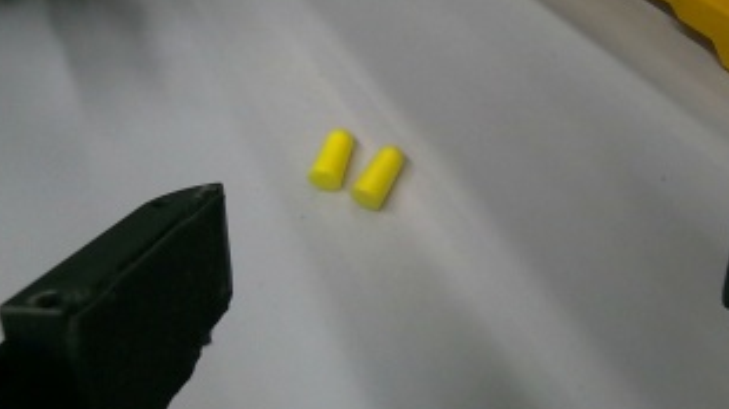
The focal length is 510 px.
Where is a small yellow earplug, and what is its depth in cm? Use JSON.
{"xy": [372, 189], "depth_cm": 18.3}
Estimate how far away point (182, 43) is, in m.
0.263
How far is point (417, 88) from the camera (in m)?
0.222
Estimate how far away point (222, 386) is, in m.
0.160
